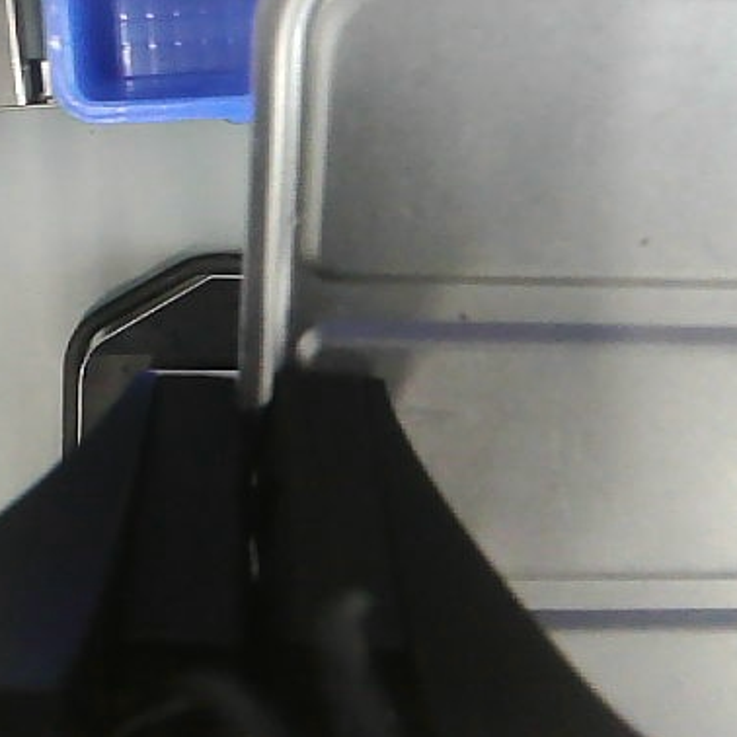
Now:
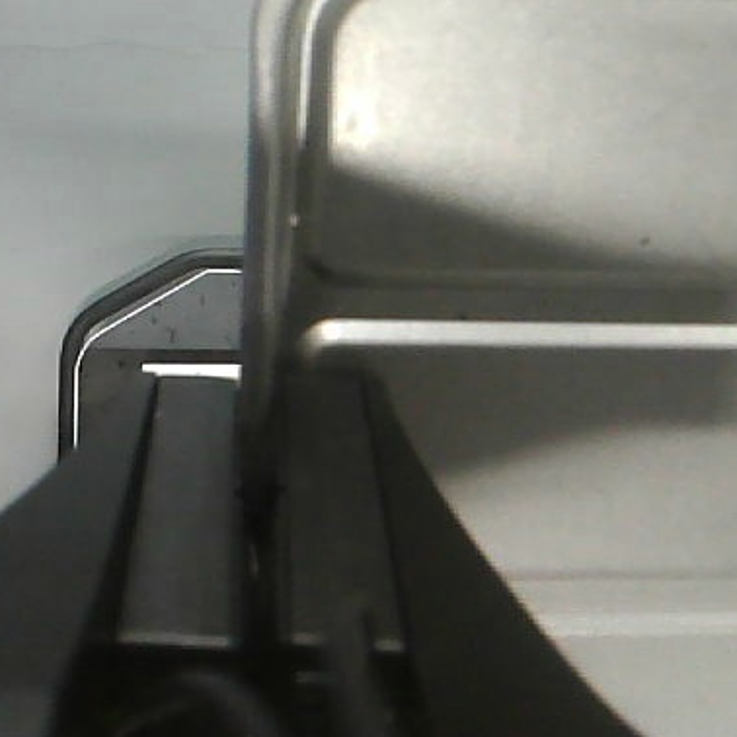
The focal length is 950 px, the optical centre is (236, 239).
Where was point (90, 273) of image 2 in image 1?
[91, 282]
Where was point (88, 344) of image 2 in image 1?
[93, 348]
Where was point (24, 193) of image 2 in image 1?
[25, 204]
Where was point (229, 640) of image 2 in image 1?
moved
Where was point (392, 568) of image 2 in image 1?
on the gripper
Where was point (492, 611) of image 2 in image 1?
on the gripper
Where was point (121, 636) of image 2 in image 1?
on the gripper
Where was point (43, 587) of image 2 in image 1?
on the gripper
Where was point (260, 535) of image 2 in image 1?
on the gripper
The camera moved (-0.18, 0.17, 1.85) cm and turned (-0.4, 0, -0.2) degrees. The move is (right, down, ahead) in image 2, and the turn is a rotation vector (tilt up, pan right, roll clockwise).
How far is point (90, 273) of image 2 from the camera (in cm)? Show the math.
Same point in image 1: (91, 282)
Lens distortion: small
Corrected for the turn = (91, 282) rotated by (0.4, 0, 0.2) degrees = (91, 275)
Shift in y = 275 − 273 = 2 px, too small to triangulate
Depth by eye ≈ 97.2 cm
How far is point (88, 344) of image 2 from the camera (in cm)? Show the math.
Same point in image 1: (93, 348)
Lens distortion: small
Corrected for the turn = (93, 348) rotated by (0.4, 0, 0.2) degrees = (93, 341)
Shift in x = 93 − 88 = 5 px, too small to triangulate
Depth by eye ≈ 80.1 cm
